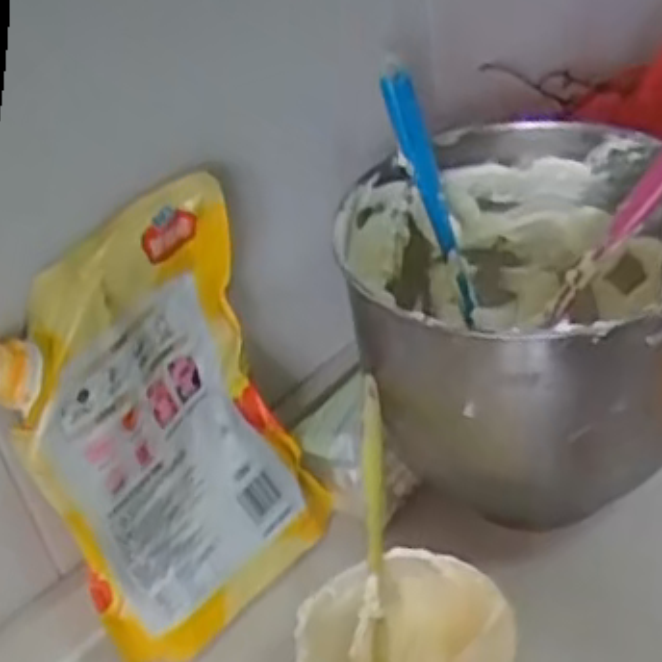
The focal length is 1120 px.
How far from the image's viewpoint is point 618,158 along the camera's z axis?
714 millimetres

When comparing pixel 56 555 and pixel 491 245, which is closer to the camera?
pixel 56 555

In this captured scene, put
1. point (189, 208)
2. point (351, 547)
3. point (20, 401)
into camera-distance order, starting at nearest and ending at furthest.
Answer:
point (20, 401) → point (189, 208) → point (351, 547)

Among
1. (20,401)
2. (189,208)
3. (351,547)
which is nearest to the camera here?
(20,401)

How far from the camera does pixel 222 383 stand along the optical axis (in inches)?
28.00

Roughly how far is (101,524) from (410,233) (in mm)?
284

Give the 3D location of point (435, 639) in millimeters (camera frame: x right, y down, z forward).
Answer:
(61, 181, 641)

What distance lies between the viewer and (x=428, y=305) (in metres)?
0.803

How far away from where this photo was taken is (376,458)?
633mm

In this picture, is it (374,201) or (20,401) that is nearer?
(20,401)

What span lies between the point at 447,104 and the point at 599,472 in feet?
1.220

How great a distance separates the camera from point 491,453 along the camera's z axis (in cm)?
62.8

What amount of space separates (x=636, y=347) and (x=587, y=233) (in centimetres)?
20.9

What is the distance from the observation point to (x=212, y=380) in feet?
2.319

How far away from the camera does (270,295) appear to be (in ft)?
2.583

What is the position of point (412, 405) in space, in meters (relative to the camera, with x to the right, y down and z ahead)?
(0.047, 0.043, 0.649)

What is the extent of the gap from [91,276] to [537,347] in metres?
0.243

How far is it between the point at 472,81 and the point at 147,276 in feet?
1.159

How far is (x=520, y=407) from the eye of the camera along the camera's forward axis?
1.974ft

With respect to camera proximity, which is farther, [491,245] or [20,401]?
[491,245]

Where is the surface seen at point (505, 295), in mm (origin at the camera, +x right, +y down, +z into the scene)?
(126, -26, 806)

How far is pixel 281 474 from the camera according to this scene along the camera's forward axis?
72.9 centimetres

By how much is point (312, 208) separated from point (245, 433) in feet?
0.521
